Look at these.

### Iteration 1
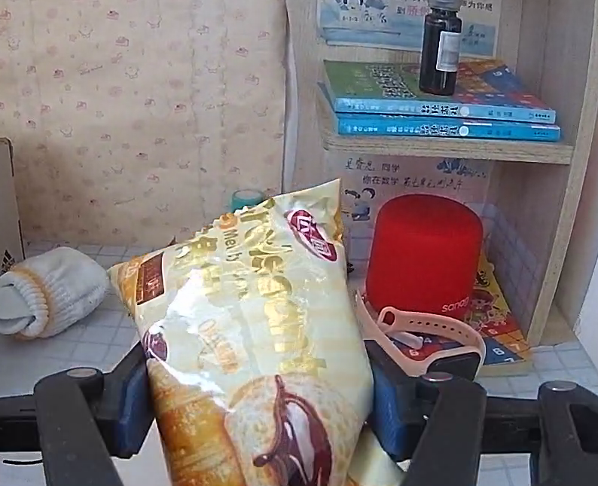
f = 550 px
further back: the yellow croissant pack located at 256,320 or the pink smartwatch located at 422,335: The pink smartwatch.

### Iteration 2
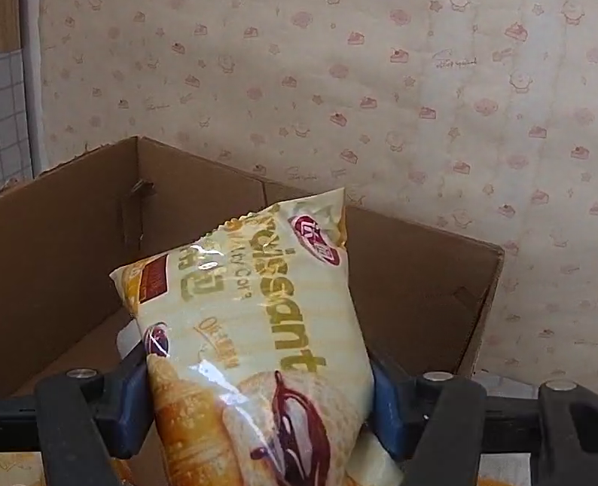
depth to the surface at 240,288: 12.5 centimetres.
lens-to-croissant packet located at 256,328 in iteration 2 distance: 11.8 centimetres.

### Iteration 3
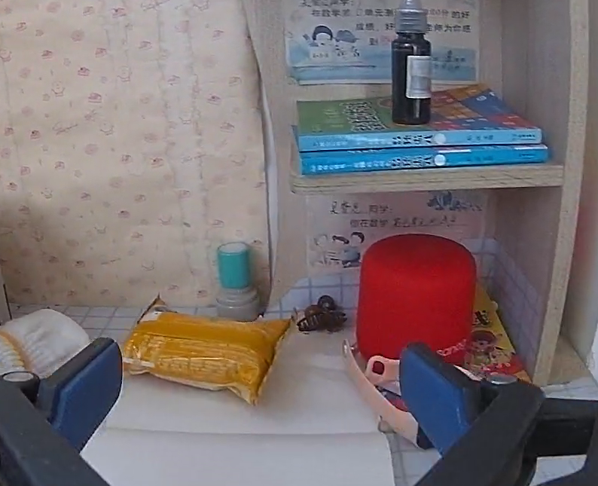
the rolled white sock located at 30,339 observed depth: 36.1 centimetres.
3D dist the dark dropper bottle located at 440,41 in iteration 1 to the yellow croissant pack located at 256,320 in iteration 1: 26.5 centimetres.
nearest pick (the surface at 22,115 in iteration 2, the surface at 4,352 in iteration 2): The surface at 4,352 in iteration 2.
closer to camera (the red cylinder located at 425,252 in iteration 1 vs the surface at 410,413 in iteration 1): The surface at 410,413 in iteration 1.
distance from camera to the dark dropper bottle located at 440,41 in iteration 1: 32.3 centimetres.
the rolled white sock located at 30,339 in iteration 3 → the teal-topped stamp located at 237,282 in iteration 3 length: 17.3 centimetres.
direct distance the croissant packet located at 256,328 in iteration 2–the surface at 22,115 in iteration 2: 39.4 centimetres.
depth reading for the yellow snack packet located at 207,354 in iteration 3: 35.2 centimetres.
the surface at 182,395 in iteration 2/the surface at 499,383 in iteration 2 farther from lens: The surface at 499,383 in iteration 2.
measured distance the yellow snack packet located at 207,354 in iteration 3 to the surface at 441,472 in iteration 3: 29.8 centimetres.
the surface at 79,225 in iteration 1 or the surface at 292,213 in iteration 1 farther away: The surface at 79,225 in iteration 1.
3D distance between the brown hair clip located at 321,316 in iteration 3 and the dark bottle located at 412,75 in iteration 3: 20.8 centimetres.
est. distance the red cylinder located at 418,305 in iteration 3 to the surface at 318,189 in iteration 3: 9.5 centimetres.
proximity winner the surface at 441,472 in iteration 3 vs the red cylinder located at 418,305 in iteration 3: The surface at 441,472 in iteration 3.
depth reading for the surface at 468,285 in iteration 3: 34.2 centimetres.
